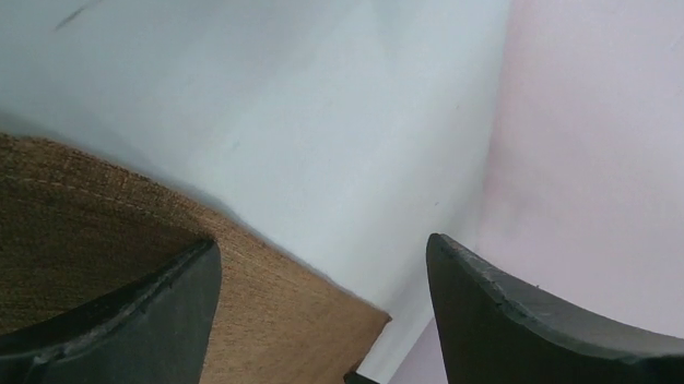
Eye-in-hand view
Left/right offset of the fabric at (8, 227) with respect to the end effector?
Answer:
2.4 inches left
